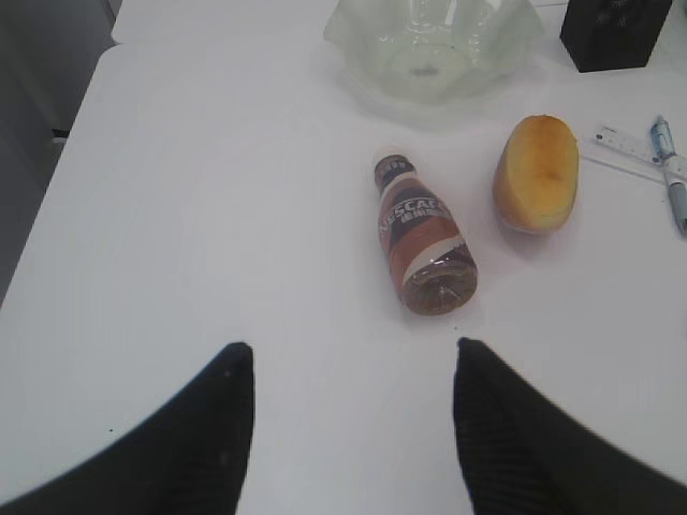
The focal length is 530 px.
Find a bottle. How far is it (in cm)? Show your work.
Pixel: (421, 235)
Endpoints: (381, 246), (455, 222)
Size in pixels = √((455 − 381)² + (246 − 222)²) = 78 px
Actual size ≈ 5.6 cm
Depth = focal length × actual size ÷ size in pixels = 530 × 5.6 ÷ 78 = 38.1 cm
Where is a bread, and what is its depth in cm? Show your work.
Pixel: (536, 173)
Endpoints: (497, 167), (578, 180)
Size in pixels = √((578 − 497)² + (180 − 167)²) = 82 px
Actual size ≈ 6.1 cm
Depth = focal length × actual size ÷ size in pixels = 530 × 6.1 ÷ 82 = 39.4 cm
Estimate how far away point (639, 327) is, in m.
0.381
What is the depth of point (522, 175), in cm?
39.8
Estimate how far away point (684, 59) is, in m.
0.570
